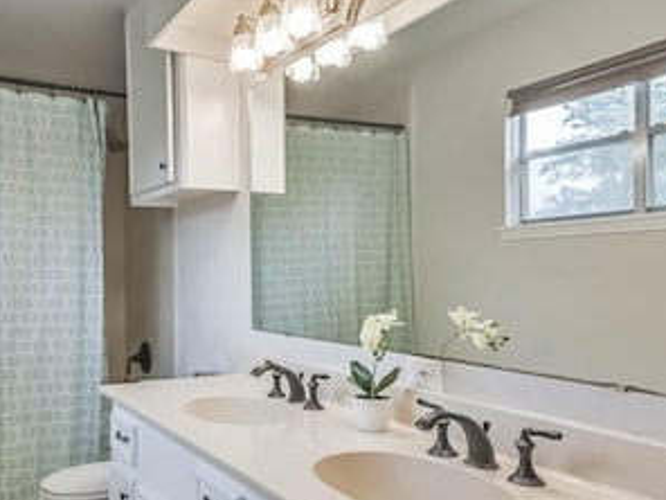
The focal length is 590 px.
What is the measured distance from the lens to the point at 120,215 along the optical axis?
3.62 meters

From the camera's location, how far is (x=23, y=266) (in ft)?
8.37

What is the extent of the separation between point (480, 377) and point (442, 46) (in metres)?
0.84

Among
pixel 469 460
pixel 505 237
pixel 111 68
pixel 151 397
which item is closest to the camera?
pixel 469 460

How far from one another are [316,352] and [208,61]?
1.17 meters

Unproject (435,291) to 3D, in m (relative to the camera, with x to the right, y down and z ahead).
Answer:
(0.25, 0.11, 1.57)

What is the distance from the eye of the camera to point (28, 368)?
254 cm

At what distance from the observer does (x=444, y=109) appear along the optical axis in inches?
63.3

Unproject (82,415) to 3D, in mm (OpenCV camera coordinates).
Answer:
(-1214, 798, 2660)

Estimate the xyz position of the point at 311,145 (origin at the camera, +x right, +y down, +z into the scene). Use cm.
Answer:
(-9, -35, 204)

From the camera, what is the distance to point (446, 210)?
158cm

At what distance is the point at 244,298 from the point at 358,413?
92 cm

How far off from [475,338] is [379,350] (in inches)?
9.6

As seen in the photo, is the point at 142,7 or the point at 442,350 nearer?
the point at 442,350

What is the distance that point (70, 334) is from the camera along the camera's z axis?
2.65m

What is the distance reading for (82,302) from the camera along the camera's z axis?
270 cm

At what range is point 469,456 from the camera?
123 centimetres

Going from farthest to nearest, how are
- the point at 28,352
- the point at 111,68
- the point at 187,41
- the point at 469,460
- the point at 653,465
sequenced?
1. the point at 111,68
2. the point at 28,352
3. the point at 187,41
4. the point at 469,460
5. the point at 653,465

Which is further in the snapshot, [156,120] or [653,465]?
[156,120]

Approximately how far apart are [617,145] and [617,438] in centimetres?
56

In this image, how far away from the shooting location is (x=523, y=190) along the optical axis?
143 centimetres

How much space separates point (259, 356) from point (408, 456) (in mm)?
976

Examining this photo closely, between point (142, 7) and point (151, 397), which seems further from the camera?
point (142, 7)
